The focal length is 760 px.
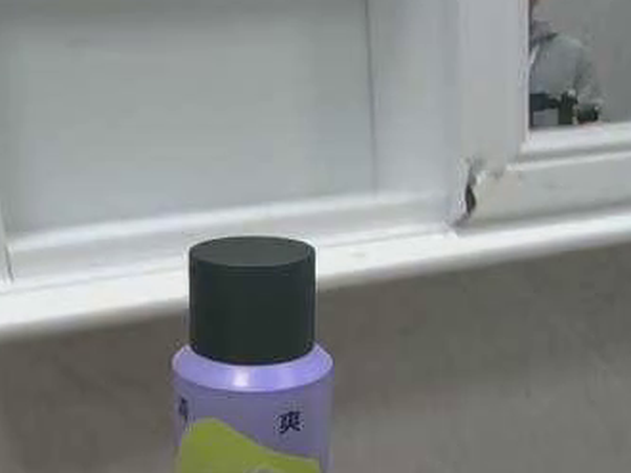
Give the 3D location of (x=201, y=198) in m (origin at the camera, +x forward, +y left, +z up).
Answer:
(0.484, 0.073, 0.024)

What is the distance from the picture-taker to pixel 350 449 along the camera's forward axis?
0.55 metres

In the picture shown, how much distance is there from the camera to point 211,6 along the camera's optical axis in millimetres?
477

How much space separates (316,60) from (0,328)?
0.896 feet

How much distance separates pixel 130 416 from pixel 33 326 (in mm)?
149

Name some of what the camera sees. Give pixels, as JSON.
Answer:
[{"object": "shampoo", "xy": [251, 441]}]

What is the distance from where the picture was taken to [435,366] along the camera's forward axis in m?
0.57

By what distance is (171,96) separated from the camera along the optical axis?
47.0cm

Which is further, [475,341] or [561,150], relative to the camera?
[475,341]

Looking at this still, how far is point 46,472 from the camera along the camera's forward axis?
453 mm

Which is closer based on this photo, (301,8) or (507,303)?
(301,8)

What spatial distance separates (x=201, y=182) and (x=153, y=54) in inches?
3.23

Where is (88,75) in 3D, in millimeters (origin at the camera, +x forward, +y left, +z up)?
(445, 134, 95)

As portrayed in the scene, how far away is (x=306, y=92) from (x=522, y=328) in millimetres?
248

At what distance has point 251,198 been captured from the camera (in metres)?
0.50

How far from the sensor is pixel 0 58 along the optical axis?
0.42 meters

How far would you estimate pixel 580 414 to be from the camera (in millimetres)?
634
